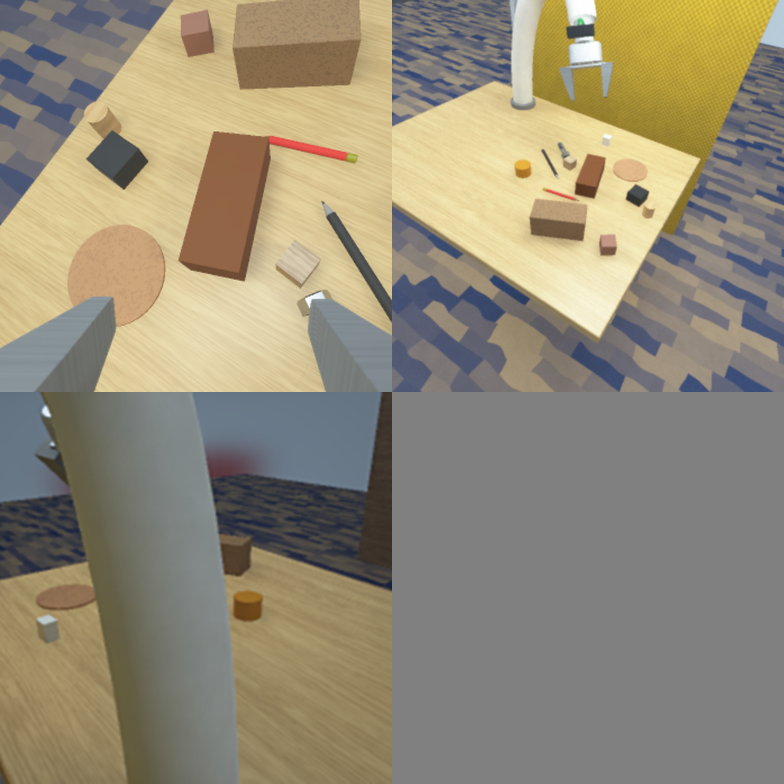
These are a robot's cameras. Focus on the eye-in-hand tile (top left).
(1) teleop check: sideways distance from claw to the block near [298, 263]?
Solution: right 69 mm
(2) teleop check: sideways distance from claw to the coaster?
Solution: left 96 mm
(3) teleop check: sideways distance from claw to the pen near [371, 278]?
Solution: right 131 mm
(4) what's the forward distance to the coaster from the fingertips along the approach axis
Solution: 192 mm
(5) After going 80 mm forward, am I still short of the pen near [371, 278]?
Solution: yes
(6) fingertips to the block near [298, 263], forward component along the gripper's axis only?
Solution: 148 mm
